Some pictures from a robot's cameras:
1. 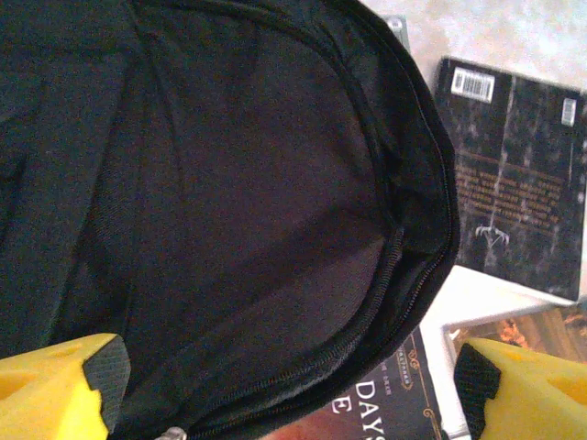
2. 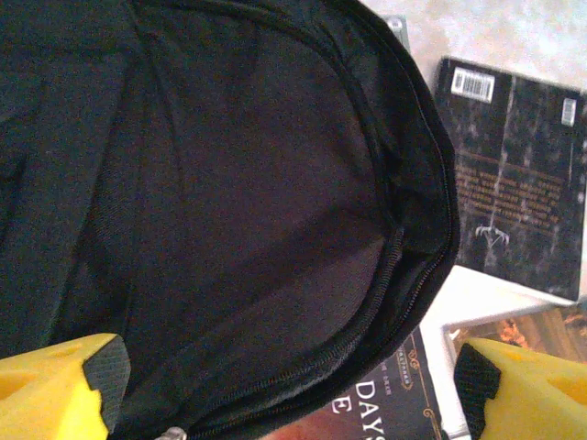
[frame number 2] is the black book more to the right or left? Right.
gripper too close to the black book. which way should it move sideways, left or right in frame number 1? Left.
